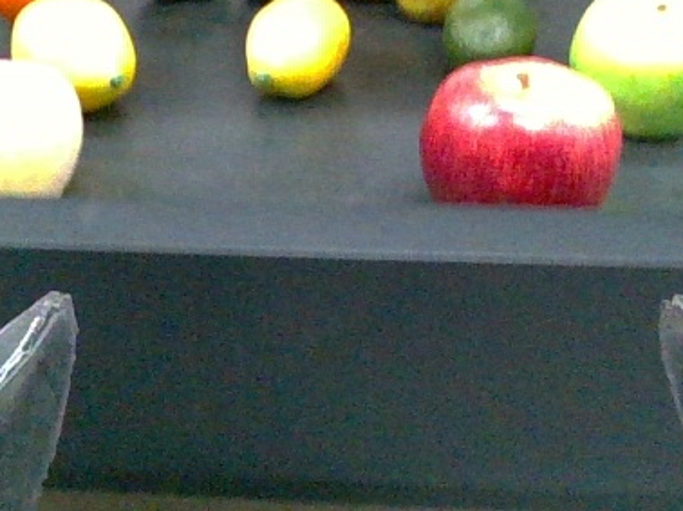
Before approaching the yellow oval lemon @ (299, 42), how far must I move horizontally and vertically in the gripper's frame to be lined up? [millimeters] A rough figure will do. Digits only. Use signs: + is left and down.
[12, 84]
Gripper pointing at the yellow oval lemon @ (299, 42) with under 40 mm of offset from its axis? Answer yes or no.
No.
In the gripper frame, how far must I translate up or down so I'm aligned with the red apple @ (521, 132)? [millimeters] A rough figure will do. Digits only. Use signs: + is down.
59
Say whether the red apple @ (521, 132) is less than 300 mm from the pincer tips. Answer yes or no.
Yes.
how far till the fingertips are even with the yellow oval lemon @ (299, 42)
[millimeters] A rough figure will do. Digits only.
329
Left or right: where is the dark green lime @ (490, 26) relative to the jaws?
right
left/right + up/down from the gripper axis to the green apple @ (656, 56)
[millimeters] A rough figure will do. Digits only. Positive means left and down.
[-168, 65]
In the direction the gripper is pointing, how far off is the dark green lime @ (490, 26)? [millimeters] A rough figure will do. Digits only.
360
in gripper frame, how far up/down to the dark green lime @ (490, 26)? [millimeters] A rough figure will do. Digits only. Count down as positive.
84
